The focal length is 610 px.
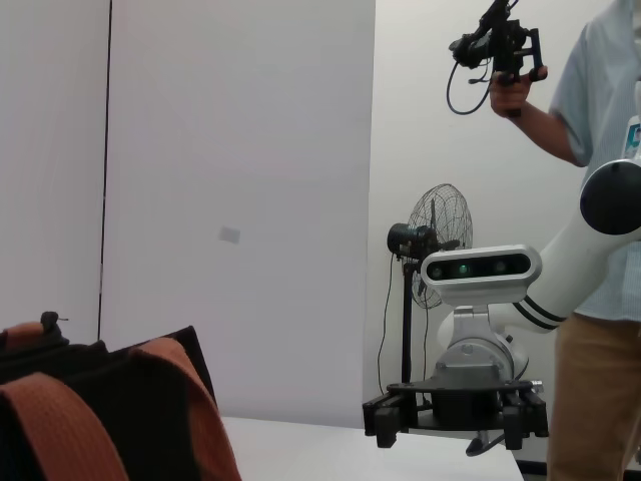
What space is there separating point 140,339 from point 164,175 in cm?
24.2

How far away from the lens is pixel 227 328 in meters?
0.88

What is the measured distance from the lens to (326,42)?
0.87 meters

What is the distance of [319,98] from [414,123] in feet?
4.62

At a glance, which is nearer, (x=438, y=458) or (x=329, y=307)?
(x=438, y=458)

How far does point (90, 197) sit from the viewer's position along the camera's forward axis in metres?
0.87

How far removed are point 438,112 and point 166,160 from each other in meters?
1.51

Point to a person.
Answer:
[614,293]

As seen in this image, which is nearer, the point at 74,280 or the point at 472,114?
the point at 74,280

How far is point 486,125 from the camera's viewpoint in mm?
2192

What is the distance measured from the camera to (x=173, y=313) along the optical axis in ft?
2.93

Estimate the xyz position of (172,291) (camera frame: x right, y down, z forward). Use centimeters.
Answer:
(-20.6, 7.0, 89.3)

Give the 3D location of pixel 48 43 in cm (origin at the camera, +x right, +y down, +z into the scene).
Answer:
(-32.4, -24.5, 75.5)

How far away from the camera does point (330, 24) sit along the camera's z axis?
34.04 inches

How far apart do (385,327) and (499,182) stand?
671 mm

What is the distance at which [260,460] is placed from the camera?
2.364 feet

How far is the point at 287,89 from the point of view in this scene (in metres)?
0.87

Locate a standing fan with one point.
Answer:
(431, 241)

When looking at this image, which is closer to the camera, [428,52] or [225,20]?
[225,20]
